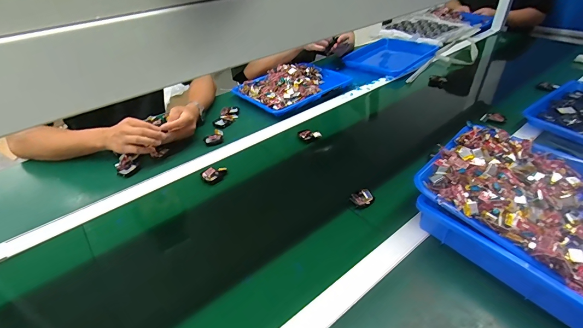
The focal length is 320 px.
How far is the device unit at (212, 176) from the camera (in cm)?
69.8
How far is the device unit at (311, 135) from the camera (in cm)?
80.2
